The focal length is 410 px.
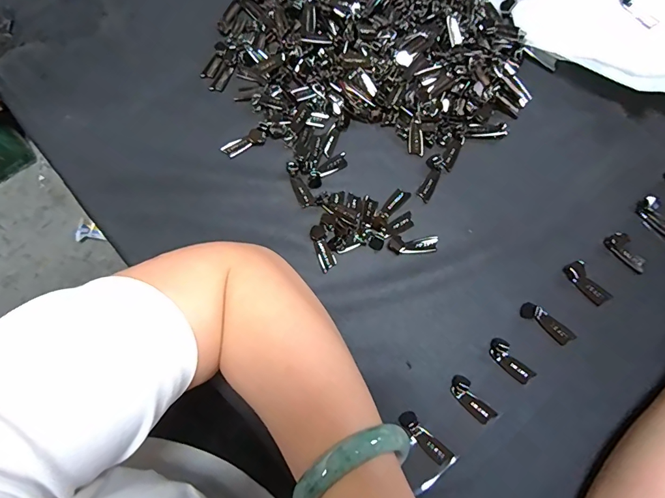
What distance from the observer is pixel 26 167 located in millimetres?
1168

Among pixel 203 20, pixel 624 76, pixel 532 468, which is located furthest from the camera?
pixel 203 20

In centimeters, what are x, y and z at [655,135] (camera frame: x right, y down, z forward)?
(27.6, -9.7, 34.8)

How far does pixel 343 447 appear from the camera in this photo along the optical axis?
185mm

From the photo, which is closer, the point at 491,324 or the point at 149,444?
the point at 491,324

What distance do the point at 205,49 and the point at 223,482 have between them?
1.280 ft

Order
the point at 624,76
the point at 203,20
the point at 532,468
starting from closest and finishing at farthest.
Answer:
the point at 532,468 < the point at 624,76 < the point at 203,20

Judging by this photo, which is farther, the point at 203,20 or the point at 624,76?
the point at 203,20

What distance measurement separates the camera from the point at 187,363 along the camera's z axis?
0.211 meters

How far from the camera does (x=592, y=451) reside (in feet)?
0.946

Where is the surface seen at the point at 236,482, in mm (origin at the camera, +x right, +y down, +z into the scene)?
(-85, 207, 362)

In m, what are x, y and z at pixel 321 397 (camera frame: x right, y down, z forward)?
(-0.005, 0.073, 0.200)

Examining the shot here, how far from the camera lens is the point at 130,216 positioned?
0.334 metres

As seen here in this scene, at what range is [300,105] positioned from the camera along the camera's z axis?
35.3 centimetres

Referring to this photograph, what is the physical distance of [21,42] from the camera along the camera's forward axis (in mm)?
383

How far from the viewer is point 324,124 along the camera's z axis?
0.354 m

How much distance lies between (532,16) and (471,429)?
357 millimetres

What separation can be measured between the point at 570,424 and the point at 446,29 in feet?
1.100

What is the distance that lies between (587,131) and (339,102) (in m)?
0.216

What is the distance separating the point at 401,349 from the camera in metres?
0.306

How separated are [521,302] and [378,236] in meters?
0.121

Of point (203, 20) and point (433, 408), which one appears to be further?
point (203, 20)

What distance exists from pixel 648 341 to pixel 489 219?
0.482ft
